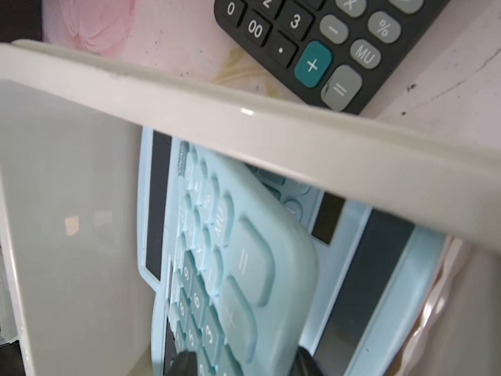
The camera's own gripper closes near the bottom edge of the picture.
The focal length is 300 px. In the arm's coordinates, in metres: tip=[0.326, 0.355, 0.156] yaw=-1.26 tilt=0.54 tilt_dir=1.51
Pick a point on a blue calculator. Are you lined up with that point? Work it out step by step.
Blue calculator: pixel (241, 264)
Where the gripper would land: (242, 364)
Gap right in the image: about -0.005 m
Gap up in the image: about 0.028 m
Image right, in the arm's axes = (cos(yaw), sin(yaw)) = (cos(-1.26), sin(-1.26)) = (0.306, -0.952)
Image up, in the arm's axes = (-sin(yaw), cos(yaw)) = (0.952, 0.306)
Move = gap right * image right + gap up * image up = -0.005 * (0.306, -0.952) + 0.028 * (0.952, 0.306) = (0.025, 0.013) m
Goal = tip + move = (0.326, 0.355) + (0.025, 0.013) = (0.351, 0.368) m
Distance to move = sqrt(0.025^2 + 0.013^2) = 0.028 m
Lined up (within 0.02 m)? 0.028 >= 0.02, so no
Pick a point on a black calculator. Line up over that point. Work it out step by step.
Black calculator: pixel (328, 3)
Where the gripper would land: (242, 364)
Gap right in the image: about -0.011 m (measured parallel to the ground, though from here the point appears right of the landing spot)
Gap up in the image: about 0.123 m
Image right, in the arm's axes = (cos(yaw), sin(yaw)) = (cos(-1.26), sin(-1.26)) = (0.306, -0.952)
Image up, in the arm's axes = (-sin(yaw), cos(yaw)) = (0.952, 0.306)
Move = gap right * image right + gap up * image up = -0.011 * (0.306, -0.952) + 0.123 * (0.952, 0.306) = (0.114, 0.048) m
Goal = tip + move = (0.326, 0.355) + (0.114, 0.048) = (0.440, 0.403) m
Distance to move = sqrt(0.114^2 + 0.048^2) = 0.124 m
Lined up already (within 0.02 m)? 0.124 >= 0.02, so no
